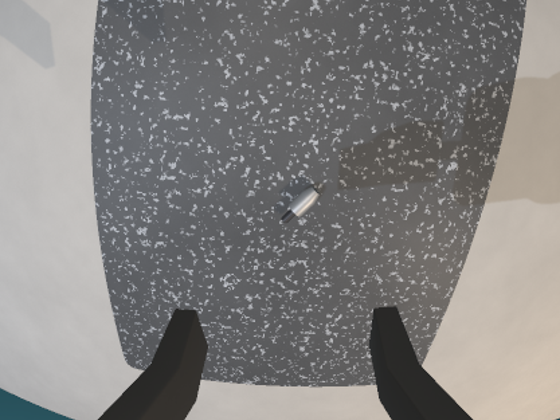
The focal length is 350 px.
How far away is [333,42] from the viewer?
0.201 m

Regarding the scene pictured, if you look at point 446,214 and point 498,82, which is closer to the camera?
point 498,82

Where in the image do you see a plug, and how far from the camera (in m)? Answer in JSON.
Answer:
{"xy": [301, 204], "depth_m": 0.234}

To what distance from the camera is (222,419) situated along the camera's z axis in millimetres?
362

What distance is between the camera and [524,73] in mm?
206

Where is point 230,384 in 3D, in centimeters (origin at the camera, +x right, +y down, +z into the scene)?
(-5.4, 17.8, 33.2)

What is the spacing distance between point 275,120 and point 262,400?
0.290 meters

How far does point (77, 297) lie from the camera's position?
287 millimetres

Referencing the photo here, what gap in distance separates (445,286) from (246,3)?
0.272m

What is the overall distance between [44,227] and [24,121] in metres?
0.089

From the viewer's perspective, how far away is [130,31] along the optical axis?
196 millimetres

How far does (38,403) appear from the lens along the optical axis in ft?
1.240

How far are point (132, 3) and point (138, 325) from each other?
261 millimetres

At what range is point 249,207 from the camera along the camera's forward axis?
0.248m

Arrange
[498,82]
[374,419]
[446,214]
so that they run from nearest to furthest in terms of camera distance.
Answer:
[498,82]
[446,214]
[374,419]

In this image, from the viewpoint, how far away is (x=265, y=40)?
201 millimetres

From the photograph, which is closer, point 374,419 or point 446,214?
point 446,214

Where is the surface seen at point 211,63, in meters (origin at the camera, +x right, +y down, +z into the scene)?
(-0.045, -0.090, 0.206)
